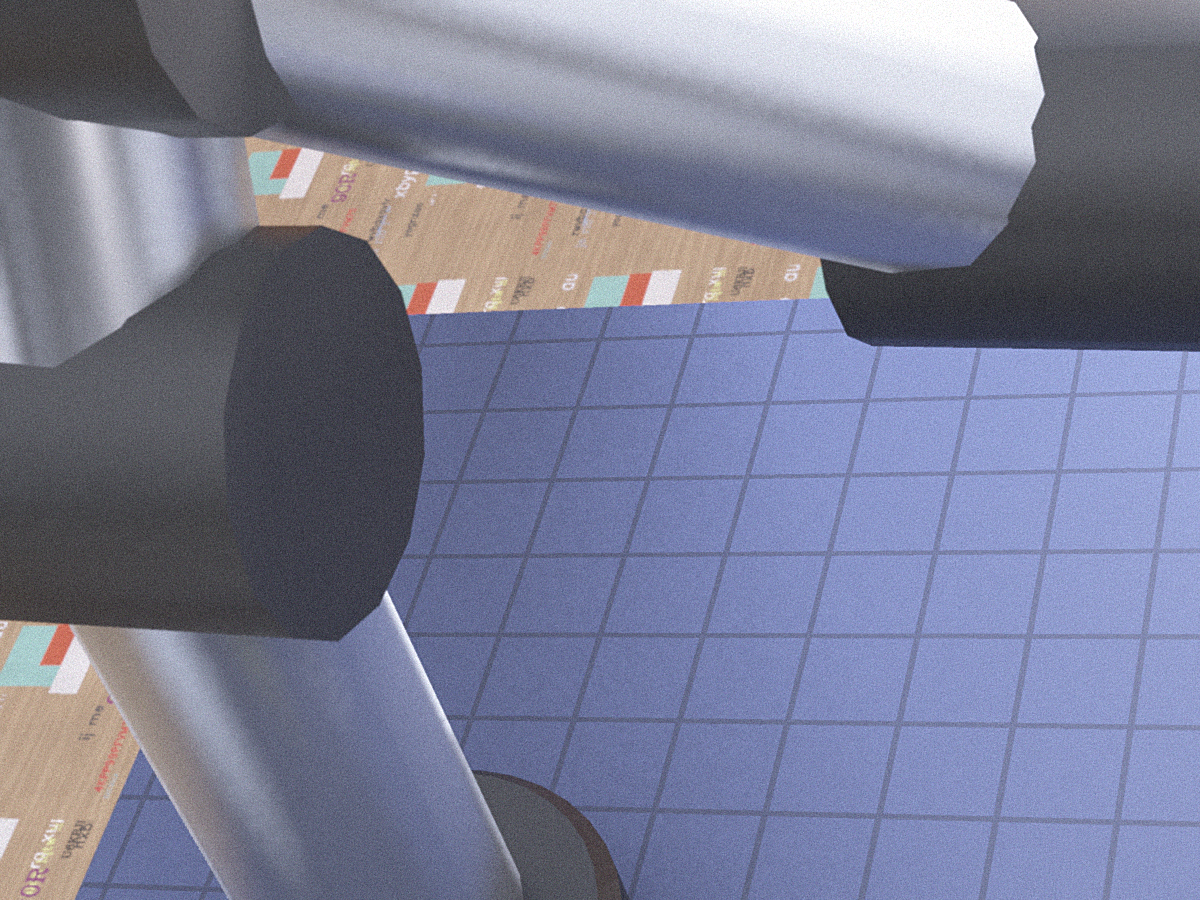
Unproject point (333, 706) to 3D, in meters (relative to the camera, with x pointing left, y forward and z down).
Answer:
(0.048, 0.528, 0.046)

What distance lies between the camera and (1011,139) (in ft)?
1.699

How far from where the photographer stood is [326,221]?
2.288m

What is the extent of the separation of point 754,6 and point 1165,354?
0.825 ft

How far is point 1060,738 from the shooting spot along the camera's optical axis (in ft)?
2.103

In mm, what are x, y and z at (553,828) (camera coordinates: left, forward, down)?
(10, 615, 80)

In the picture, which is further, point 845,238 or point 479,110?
point 845,238

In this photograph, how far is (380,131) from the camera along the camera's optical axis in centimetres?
48.6

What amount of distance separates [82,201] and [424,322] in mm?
341

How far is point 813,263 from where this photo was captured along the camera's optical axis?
2093mm

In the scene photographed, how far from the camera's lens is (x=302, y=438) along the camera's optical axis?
48.4cm

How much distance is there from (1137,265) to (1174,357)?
20.2cm

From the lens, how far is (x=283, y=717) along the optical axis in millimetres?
523

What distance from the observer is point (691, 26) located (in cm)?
49.3

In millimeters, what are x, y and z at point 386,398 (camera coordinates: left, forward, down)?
(37, 511, -9)

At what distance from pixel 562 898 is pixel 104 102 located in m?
0.219

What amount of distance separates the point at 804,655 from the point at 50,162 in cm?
27.1

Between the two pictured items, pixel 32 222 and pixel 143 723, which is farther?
pixel 143 723

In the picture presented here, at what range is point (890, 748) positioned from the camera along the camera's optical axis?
65.2 centimetres

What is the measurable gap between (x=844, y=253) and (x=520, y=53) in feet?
0.265
